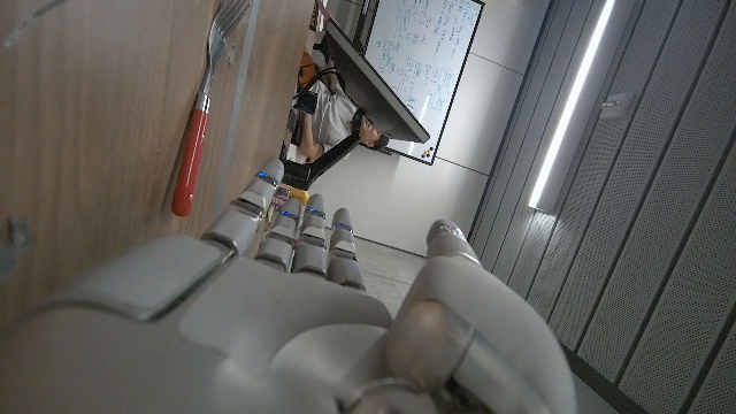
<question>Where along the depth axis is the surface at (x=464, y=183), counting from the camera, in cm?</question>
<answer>about 234.6 cm</answer>
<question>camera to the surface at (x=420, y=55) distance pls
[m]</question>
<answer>about 1.951 m</answer>
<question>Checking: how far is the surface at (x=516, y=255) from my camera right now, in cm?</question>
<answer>about 184.8 cm</answer>
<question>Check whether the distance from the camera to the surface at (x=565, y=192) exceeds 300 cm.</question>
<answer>no</answer>
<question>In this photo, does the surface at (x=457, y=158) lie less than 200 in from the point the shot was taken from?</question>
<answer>yes</answer>
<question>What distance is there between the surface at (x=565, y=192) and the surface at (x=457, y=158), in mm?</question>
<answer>about 888 mm</answer>
